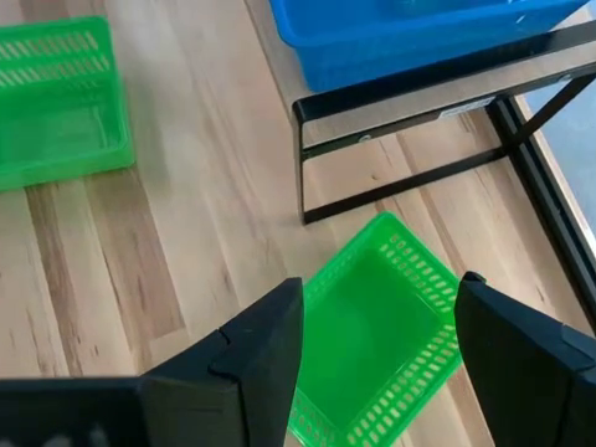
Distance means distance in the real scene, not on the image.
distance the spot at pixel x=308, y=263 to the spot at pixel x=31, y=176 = 22.3 cm.
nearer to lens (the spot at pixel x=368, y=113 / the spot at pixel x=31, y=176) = The spot at pixel x=368, y=113.
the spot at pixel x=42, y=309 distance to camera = 33.1 cm.
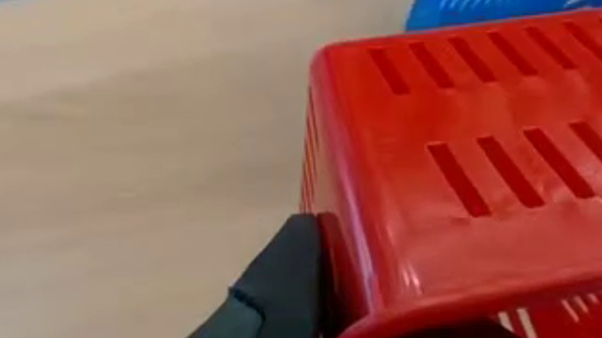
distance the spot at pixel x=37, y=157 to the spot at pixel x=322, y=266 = 22.3 cm.
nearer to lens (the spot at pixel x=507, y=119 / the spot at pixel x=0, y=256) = The spot at pixel x=507, y=119.
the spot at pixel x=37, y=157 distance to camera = 27.2 cm.
